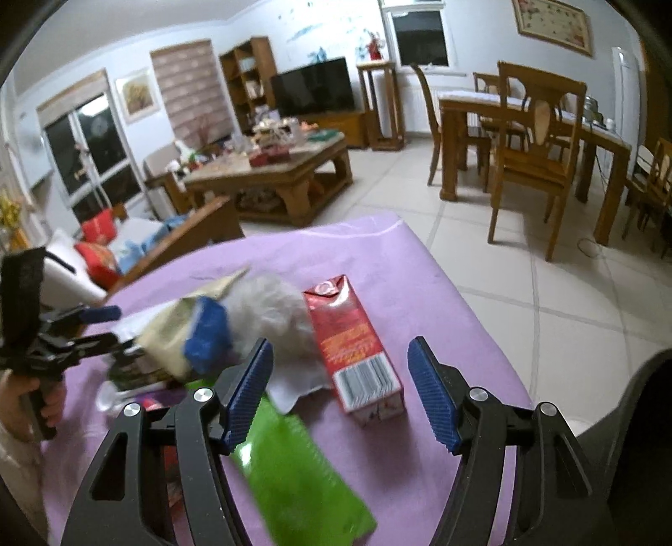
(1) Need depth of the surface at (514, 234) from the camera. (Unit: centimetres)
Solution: Approximately 137 cm.
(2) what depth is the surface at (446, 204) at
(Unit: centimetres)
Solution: Approximately 172 cm.
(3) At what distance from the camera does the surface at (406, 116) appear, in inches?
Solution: Approximately 108 in.
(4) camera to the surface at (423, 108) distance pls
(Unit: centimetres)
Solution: Approximately 257 cm.
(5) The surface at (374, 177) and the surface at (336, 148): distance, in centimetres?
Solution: Approximately 54 cm.
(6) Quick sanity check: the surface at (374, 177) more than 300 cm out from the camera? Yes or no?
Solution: No.
